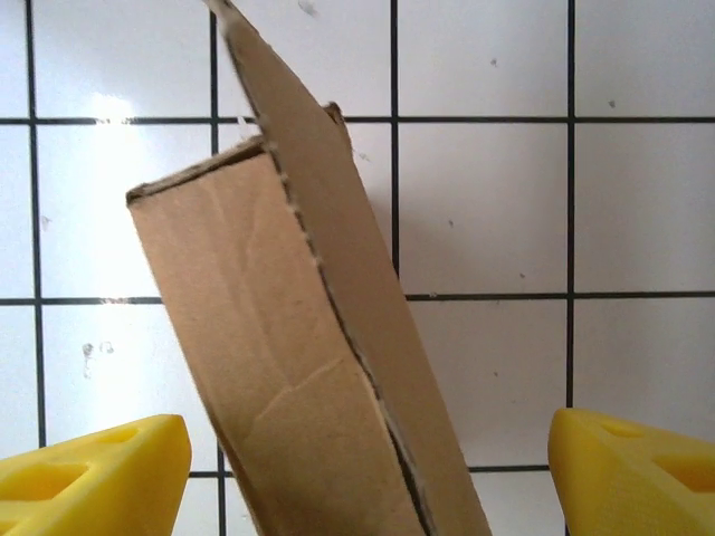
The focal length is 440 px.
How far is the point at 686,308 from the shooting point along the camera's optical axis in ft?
0.828

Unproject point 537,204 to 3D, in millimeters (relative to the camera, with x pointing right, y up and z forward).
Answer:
(102, 38, 249)

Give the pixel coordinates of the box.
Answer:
(291,369)

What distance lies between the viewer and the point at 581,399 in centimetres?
25.3

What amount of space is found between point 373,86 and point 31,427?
0.889 ft

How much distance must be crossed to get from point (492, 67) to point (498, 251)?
104 mm

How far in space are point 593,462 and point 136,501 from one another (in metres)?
0.079

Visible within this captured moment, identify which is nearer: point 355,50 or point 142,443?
point 142,443

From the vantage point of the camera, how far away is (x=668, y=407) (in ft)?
0.833

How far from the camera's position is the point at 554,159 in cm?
24.8

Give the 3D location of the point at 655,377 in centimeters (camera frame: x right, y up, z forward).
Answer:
(17.3, -6.1, 25.3)

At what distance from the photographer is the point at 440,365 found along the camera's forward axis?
0.251 m

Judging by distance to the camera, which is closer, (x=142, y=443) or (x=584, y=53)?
(x=142, y=443)

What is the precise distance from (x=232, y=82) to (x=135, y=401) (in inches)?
7.36

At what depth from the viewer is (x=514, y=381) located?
0.252 metres

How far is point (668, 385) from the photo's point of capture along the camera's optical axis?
0.832ft

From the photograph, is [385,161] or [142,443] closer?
[142,443]

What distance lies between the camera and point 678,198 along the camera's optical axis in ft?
0.821
